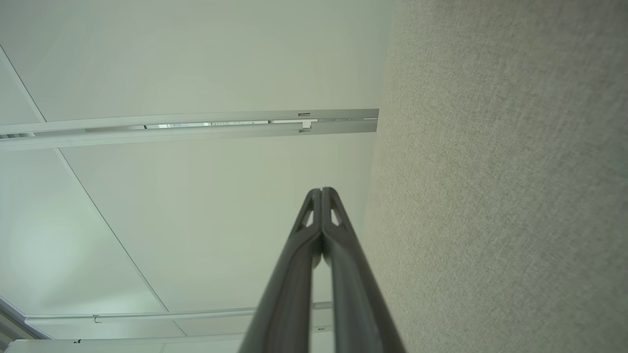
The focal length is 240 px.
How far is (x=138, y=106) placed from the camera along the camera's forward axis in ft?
1.58

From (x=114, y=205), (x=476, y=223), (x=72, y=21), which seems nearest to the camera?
(x=476, y=223)

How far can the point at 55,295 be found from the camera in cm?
77.4

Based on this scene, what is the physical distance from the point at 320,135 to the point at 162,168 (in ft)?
1.23

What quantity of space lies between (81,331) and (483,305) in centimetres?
135.2

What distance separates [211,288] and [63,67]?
0.70 meters

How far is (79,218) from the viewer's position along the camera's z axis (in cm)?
61.9

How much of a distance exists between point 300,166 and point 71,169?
538 millimetres

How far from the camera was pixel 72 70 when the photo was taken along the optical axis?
43.9cm

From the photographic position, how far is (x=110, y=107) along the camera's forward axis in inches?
18.89

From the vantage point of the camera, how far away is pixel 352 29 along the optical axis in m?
0.45

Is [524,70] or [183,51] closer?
[524,70]

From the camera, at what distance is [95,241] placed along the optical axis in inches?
26.08

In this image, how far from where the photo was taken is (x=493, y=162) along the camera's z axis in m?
0.16

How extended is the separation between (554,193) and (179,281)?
0.92 metres

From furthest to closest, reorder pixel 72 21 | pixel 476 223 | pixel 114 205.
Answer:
pixel 114 205, pixel 72 21, pixel 476 223

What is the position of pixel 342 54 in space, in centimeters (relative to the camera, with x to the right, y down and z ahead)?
(5.7, -23.3, 46.3)

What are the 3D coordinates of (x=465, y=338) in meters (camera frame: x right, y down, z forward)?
(0.127, 0.137, 0.196)

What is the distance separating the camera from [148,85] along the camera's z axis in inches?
18.31

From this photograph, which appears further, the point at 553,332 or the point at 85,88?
the point at 85,88

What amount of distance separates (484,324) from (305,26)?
0.48 meters

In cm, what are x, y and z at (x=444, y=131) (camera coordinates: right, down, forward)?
(11.8, -3.9, 21.6)

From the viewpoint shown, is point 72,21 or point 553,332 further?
point 72,21
